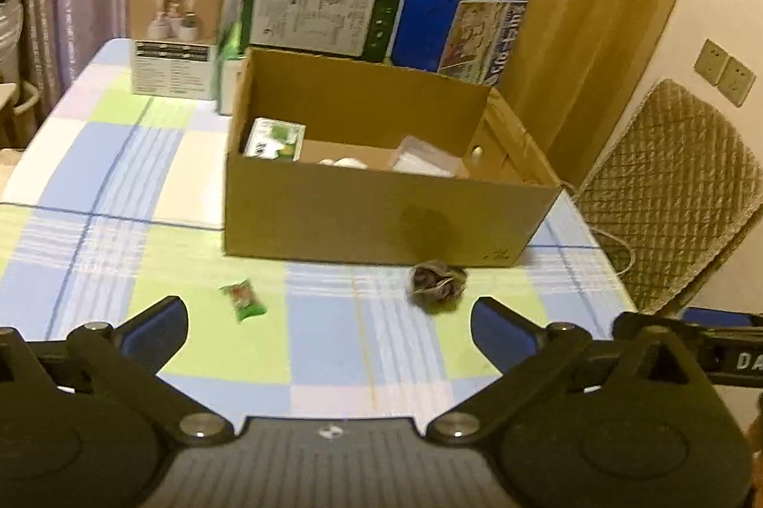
In camera terms, the target is the dark grey scrunchie seen at [437, 284]: what left/right, up/down and forward/back move should the quilted chair seen at [674, 198] make to get there?
A. right: 26 inches, down: 3 inches, back: 14 inches
B. right: 26 inches, up: 3 inches, back: 14 inches
C. left: 26 inches, down: 3 inches, back: 14 inches
D. left: 26 inches, up: 3 inches, back: 14 inches

C. left: 26 inches, down: 3 inches, back: 14 inches

Toward the quilted chair seen at [674, 198]: does the small green wrapped candy seen at [242, 294] go closer to the camera or farther from the camera?
A. closer
B. farther

B. farther

Which way along the image's horizontal axis does the small green wrapped candy seen at [242, 294] need to go to meet the quilted chair seen at [674, 198]? Pick left or right.
A. right
B. left

A. right

Is the width of the dark grey scrunchie seen at [437, 284] over 3.7 inches?
A. Yes
B. No

B. No

